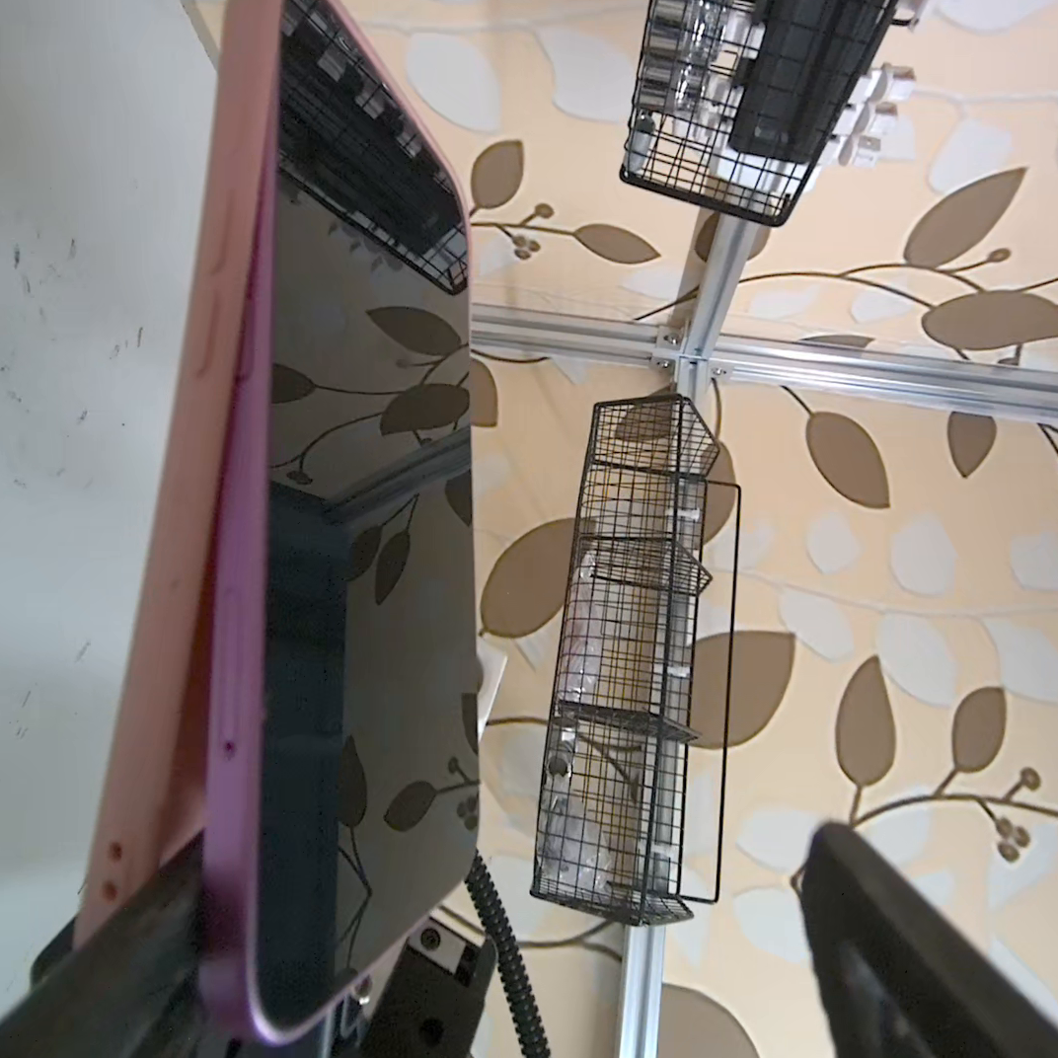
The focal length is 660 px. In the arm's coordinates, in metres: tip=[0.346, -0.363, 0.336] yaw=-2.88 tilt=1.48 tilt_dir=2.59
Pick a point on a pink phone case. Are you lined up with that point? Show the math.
Pink phone case: pixel (189, 509)
Where the gripper would land if lowered straight down: (342, 830)
Offset right in the image ≈ 0.036 m, ignoring height (the point only appears left of the landing spot because of the viewpoint)
Offset up in the image ≈ 0.023 m
Image right, in the arm's axes = (cos(yaw), sin(yaw)) = (cos(-2.88), sin(-2.88)) = (-0.966, -0.259)
Image up, in the arm's axes = (-sin(yaw), cos(yaw)) = (0.259, -0.966)
Move = offset right × image right + offset up × image up = 0.036 × (-0.966, -0.259) + 0.023 × (0.259, -0.966) = (-0.029, -0.032) m
Target = tip + move = (0.346, -0.363) + (-0.029, -0.032) = (0.317, -0.395) m
Distance to move = √((-0.029)² + (-0.032)²) = 0.043 m
Lined up (within 0.02 m)? 0.043 ≥ 0.02, so no
